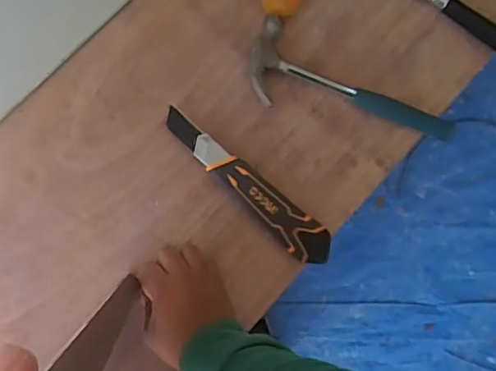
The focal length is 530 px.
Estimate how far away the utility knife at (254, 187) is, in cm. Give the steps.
Edges: (166, 124), (327, 257)
Real size across the line of sight ≈ 23.3 cm
Size in pixels = sqrt((327 - 166)^2 + (257 - 124)^2) = 209 px
Distance = focal length * real size / size in pixels = 530 * 23.3 / 209 = 59.1 cm
